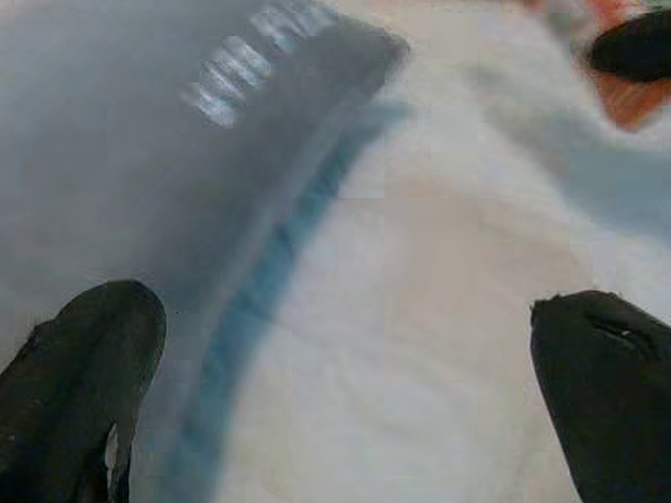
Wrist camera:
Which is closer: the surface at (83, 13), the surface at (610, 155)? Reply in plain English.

I'd say the surface at (83, 13).

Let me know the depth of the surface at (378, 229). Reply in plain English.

It's 38.0 centimeters away.

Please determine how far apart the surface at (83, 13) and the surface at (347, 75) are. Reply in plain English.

Estimated: 15.0 centimeters.

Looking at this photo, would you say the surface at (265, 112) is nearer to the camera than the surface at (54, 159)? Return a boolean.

false

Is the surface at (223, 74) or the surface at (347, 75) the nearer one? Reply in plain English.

Looks like the surface at (223, 74).

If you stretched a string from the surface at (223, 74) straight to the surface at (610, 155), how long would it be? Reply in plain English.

Looks like 26.1 centimeters.

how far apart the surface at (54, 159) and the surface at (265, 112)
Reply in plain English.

It comes to 10.5 centimeters.

